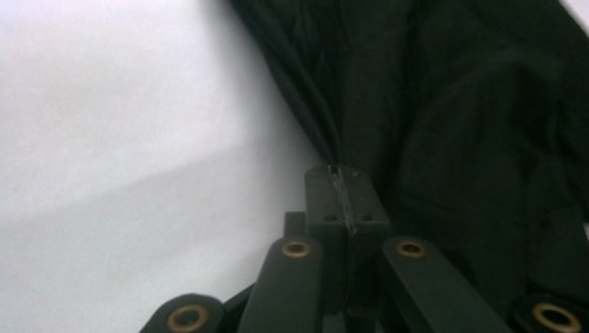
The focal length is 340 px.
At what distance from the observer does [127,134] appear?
132 millimetres

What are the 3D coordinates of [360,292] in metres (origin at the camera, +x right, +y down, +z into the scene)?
(0.015, 0.029, 0.078)

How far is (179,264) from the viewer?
4.71 inches

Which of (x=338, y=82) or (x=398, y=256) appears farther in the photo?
(x=338, y=82)

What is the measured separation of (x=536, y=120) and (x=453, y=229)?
4.06 inches

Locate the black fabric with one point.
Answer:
(477, 142)

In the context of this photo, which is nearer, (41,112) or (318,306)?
(318,306)

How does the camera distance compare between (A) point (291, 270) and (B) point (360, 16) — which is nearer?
(A) point (291, 270)

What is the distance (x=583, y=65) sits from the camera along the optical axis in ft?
0.734

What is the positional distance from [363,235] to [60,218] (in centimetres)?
9.9

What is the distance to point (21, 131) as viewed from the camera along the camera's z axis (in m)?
0.118

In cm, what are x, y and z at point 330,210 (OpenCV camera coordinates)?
(0.9, 1.1, 8.4)

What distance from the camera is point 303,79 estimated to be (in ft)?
0.517

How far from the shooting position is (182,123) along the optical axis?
5.60 inches

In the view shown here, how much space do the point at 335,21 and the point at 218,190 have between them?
111mm

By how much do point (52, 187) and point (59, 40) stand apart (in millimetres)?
62

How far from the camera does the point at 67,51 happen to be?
13.7 centimetres

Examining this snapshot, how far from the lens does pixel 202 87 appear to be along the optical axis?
0.503ft
